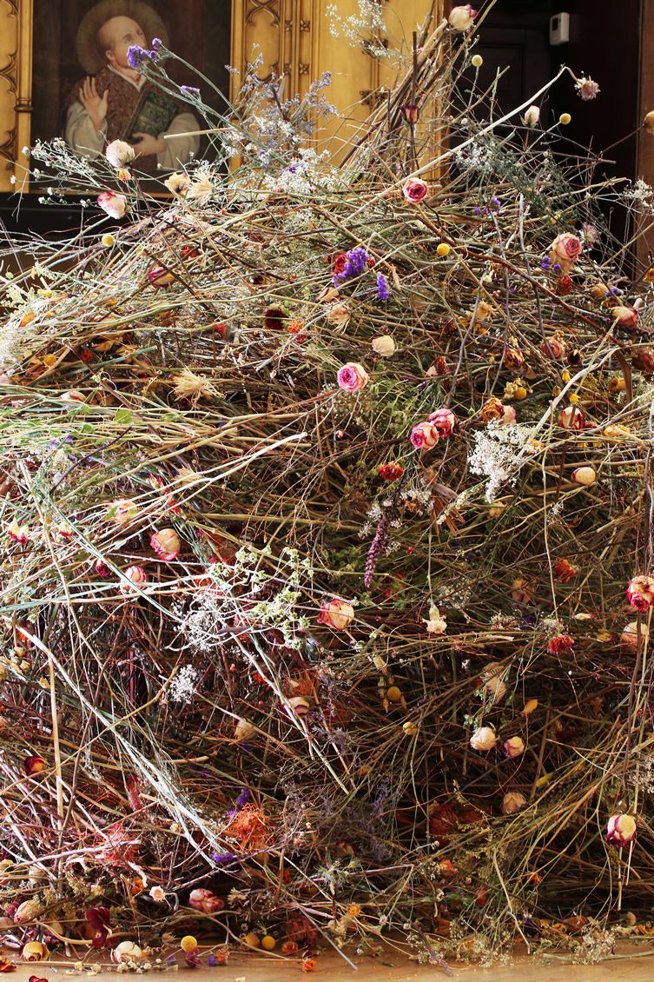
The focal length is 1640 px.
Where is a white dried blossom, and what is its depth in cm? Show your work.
Pixel: (498, 454)
Opposite edges: (486, 497), (513, 424)
Size in the image = √((513 - 486)² + (497 - 424)²) = 78 px
Real size ≈ 9.9 cm
Depth = focal length · real size / size in the image = 1640 · 9.9 / 78 = 208.2 cm
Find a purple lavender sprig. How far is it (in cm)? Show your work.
Pixel: (378, 542)
Opposite edges: (365, 586), (392, 504)
Size in the image = √((392 - 365)² + (586 - 504)²) = 86 px
Real size ≈ 11.1 cm
Depth = focal length · real size / size in the image = 1640 · 11.1 / 86 = 211.7 cm
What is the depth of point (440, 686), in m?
2.198
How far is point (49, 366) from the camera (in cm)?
230.6
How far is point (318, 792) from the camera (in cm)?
216.8
